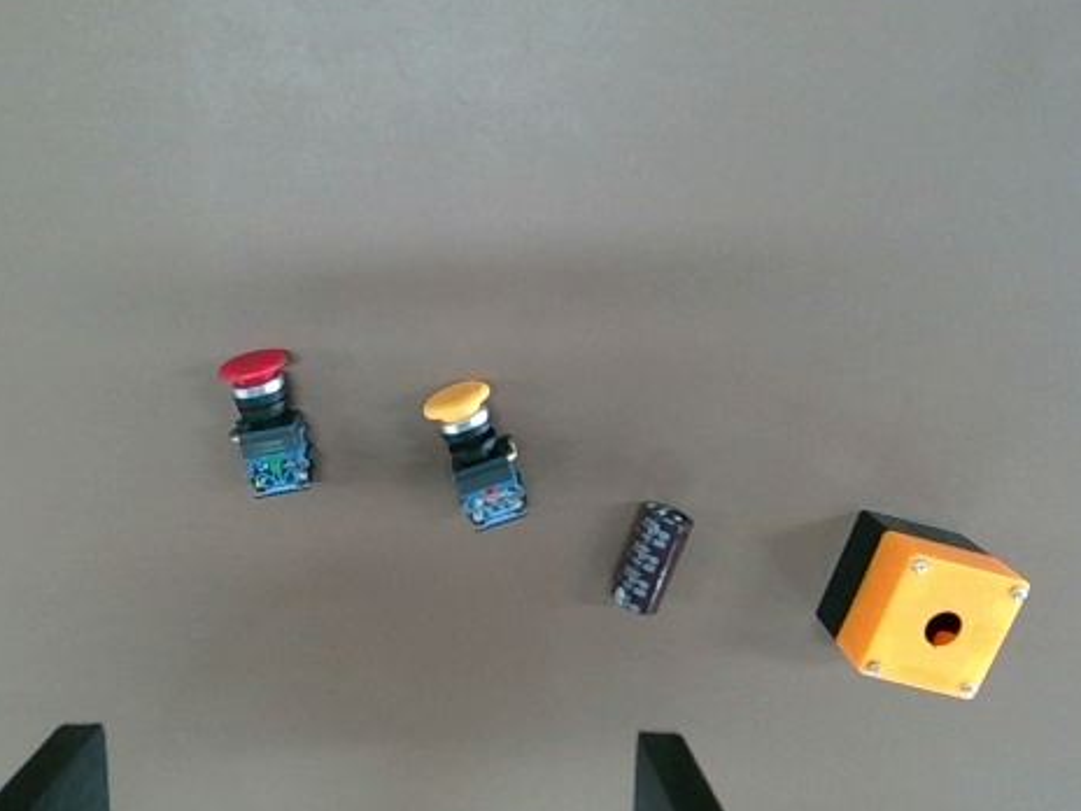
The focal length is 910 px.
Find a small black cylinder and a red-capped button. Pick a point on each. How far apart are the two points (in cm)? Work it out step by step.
Small black cylinder: at (648, 560), depth ~ 52.5 cm
Red-capped button: at (262, 422), depth ~ 50.3 cm
Offset across the image ~ 23.5 cm
Depth offset = 52.5 - 50.3 = 2.2 cm
Straight-line distance = sqrt(offset across the image**2 + depth offset**2) = sqrt(23.5**2 + 2.2**2) = 23.6 cm
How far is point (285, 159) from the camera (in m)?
0.480
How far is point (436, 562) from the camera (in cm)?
55.2
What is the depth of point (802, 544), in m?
0.548
